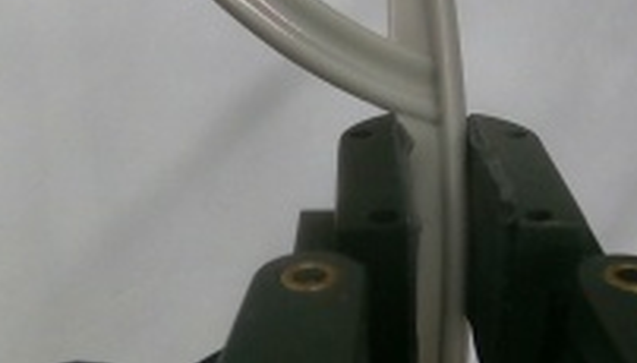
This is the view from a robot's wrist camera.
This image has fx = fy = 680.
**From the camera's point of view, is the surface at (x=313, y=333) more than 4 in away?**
nope

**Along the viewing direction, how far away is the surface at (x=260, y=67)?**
22.5 cm

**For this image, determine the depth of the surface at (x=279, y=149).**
21.4 cm

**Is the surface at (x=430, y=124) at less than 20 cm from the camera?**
yep

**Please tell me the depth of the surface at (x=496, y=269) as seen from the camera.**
8.2 cm

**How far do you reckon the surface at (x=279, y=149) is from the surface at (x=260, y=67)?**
2.9 cm

